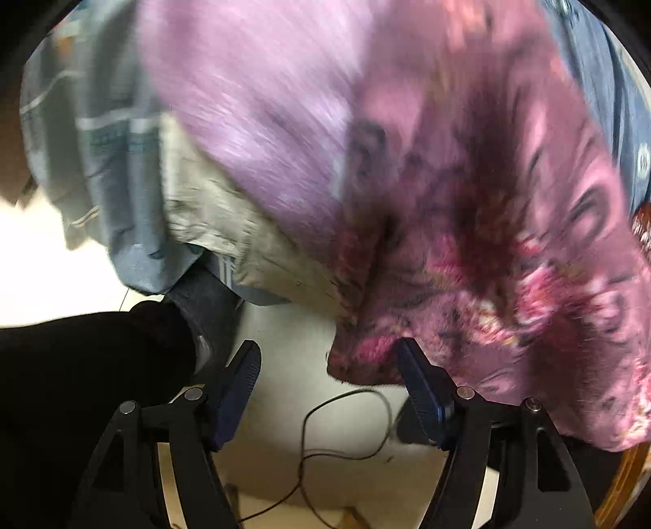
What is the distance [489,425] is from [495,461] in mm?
18

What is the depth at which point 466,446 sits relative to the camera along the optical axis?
1.88 inches

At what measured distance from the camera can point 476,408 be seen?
0.061 m

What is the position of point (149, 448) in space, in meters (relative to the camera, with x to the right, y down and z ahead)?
(-0.053, 0.051, 0.048)

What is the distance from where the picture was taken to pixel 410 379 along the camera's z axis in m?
0.093

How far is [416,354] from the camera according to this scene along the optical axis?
0.319ft

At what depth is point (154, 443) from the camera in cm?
5.2

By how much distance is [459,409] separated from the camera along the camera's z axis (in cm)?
6.4

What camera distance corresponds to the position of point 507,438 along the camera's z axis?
5.2 cm

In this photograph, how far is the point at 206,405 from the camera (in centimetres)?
6.6

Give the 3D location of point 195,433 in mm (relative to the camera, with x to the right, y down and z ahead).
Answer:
(-36, 42, 53)

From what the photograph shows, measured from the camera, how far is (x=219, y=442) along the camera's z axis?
0.059m

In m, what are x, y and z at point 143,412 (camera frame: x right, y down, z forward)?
(-0.059, 0.043, 0.056)
